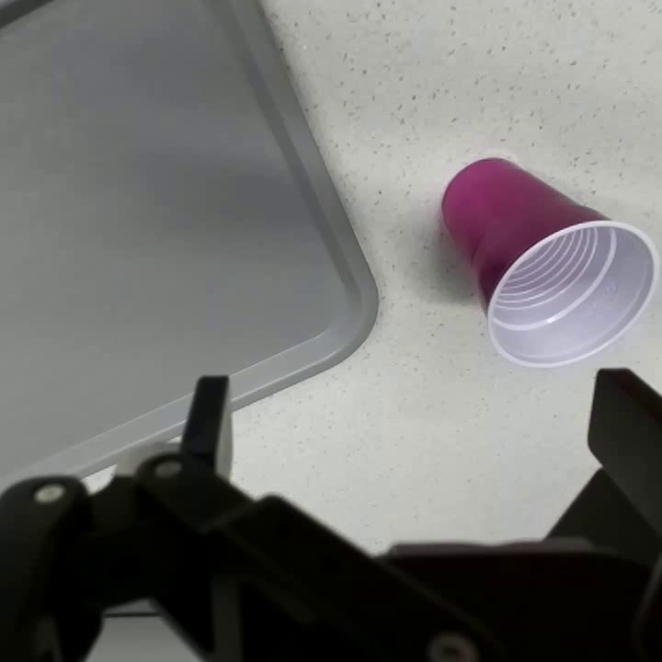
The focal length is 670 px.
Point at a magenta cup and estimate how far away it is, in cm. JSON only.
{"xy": [563, 263], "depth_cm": 39.5}
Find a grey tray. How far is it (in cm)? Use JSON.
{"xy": [19, 223], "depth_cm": 39.3}
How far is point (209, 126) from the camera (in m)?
0.378
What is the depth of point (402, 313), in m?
0.488
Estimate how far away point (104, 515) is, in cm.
10.9
